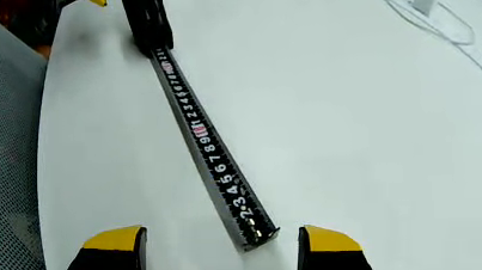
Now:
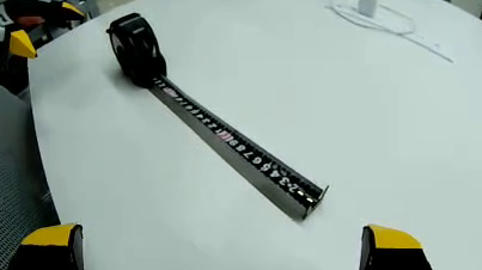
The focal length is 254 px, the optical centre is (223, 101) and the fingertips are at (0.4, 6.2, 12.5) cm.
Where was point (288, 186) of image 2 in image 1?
[241, 210]
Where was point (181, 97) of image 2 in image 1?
[175, 74]
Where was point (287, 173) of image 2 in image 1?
[246, 193]
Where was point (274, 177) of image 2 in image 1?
[230, 193]
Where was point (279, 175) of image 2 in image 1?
[236, 192]
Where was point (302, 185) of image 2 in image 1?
[256, 213]
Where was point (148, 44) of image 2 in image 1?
[151, 14]
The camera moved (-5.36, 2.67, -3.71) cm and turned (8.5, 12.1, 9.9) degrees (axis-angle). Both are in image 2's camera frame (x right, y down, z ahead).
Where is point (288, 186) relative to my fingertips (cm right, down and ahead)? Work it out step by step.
Same point in image 1: (241, 210)
Lens distortion: small
Corrected for the turn = (241, 210) rotated by (-8.5, -12.1, -9.9) degrees = (210, 257)
Shift in x = 210 - 288 = -78 px
Pixels from centre = 210 - 223 = -13 px
Depth = (focal length · move right - pixels from centre · move ahead) / shift = (254 · (-5.36) - (-13) · (-3.71)) / (-78) = (-1361.44 - 48.23) / (-78) = -1409.67 / (-78) = 18.1 cm
Right of the camera ≈ 5.0 cm
Down from the camera ≈ 6.5 cm
Offset = (right, down, depth) - fingertips = (5.0, 6.5, 18.1) - (0.4, 6.2, 12.5) = (4.6, 0.3, 5.6) cm
Between the fingers? no
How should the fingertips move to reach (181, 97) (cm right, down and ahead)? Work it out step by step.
Same point in image 1: (175, 74)
Lens distortion: small
Corrected for the turn = (175, 74) rotated by (-8.5, -12.1, -9.9) degrees = (116, 125)
Shift in x = 116 - 181 = -65 px
Pixels from centre = 116 - 223 = -107 px
Depth = (focal length · move right - pixels from centre · move ahead) / shift = (254 · (-5.36) - (-107) · (-3.71)) / (-65) = (-1361.44 - 396.97) / (-65) = -1758.41 / (-65) = 27.1 cm
Right of the camera = (x - centre x) · depth / focal length = (181 - 223) · 27.1 / 254 = -4.5 cm
Down from the camera = (y - centre y) · depth / focal length = (97 - 101) · 27.1 / 254 = -0.4 cm
Offset = (right, down, depth) - fingertips = (-4.5, -0.4, 27.1) - (0.4, 6.2, 12.5) = (-4.9, -6.6, 14.6) cm
Between the fingers? no
